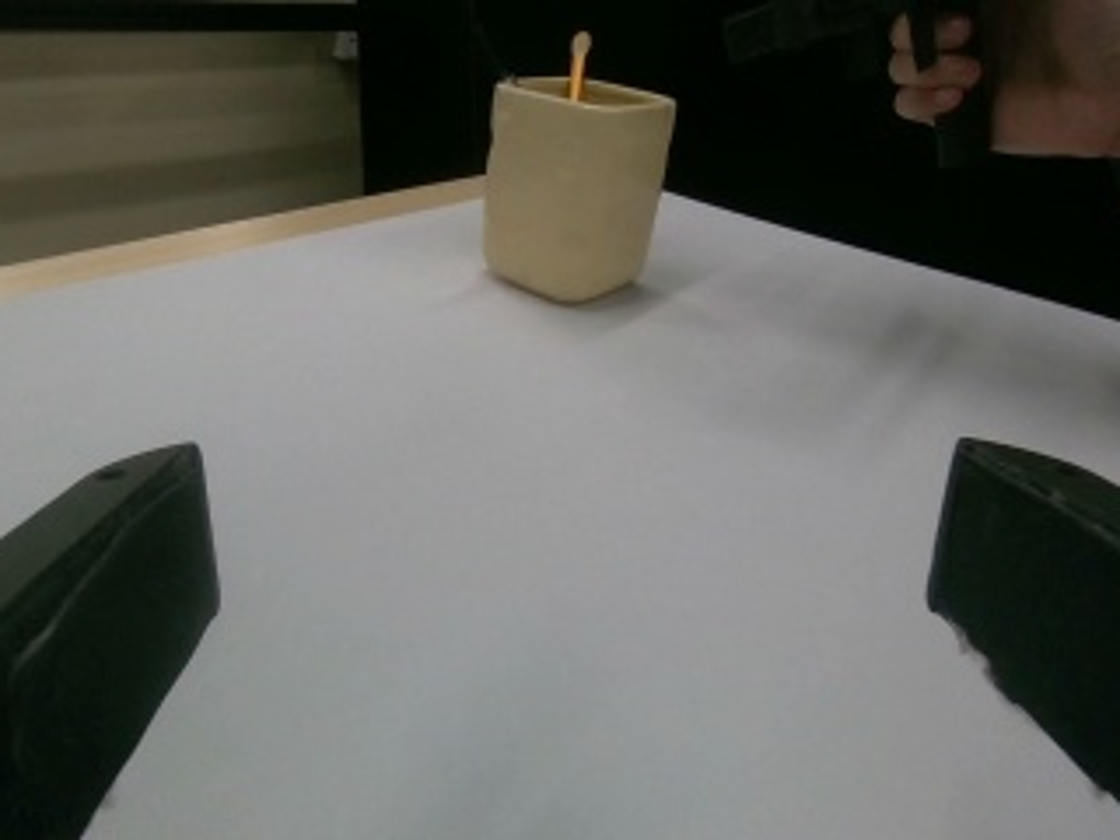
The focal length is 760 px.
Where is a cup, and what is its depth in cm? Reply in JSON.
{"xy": [575, 162], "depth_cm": 39.2}
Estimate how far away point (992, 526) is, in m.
0.081
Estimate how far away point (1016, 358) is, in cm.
43.7
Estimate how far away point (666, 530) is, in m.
0.274
